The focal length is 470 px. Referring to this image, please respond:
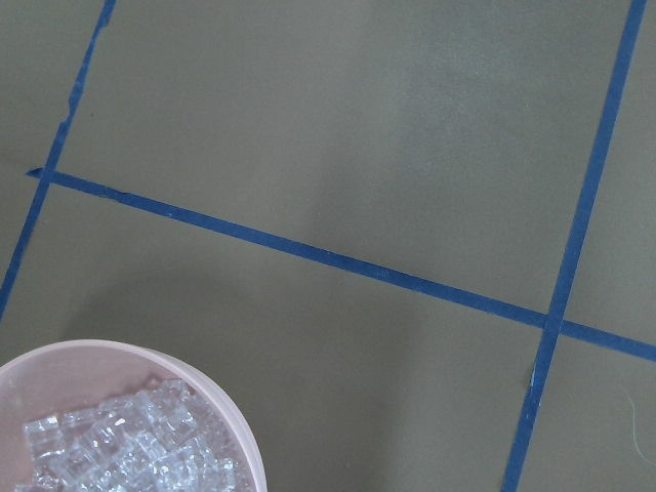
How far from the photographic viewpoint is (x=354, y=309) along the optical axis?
343mm

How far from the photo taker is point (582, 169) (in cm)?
33.3

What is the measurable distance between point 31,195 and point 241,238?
182 millimetres

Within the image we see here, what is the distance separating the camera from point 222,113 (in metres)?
0.372

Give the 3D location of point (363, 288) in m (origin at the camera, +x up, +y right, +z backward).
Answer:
(-0.032, 0.025, -0.343)

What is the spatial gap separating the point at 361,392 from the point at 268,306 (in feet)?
0.298

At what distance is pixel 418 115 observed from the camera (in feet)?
1.156

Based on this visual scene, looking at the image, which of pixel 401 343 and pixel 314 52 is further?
pixel 314 52

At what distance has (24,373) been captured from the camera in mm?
278

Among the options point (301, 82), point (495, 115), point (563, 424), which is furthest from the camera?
point (301, 82)

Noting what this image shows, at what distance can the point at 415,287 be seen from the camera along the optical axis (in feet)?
1.111

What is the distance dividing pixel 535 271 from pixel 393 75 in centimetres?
17.7

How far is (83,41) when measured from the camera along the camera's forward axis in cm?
39.6

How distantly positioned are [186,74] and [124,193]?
107 mm

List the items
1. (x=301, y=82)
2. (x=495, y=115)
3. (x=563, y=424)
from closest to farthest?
(x=563, y=424) < (x=495, y=115) < (x=301, y=82)

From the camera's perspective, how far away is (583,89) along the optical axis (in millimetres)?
339

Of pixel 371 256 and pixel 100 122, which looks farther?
pixel 100 122

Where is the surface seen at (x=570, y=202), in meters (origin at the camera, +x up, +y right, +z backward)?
(0.029, 0.169, -0.332)

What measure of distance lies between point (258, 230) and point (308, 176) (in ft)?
0.180

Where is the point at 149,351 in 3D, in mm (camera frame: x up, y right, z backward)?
(-59, -100, -264)

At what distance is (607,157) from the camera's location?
1.089 feet

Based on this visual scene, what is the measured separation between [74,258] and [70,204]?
0.146 feet
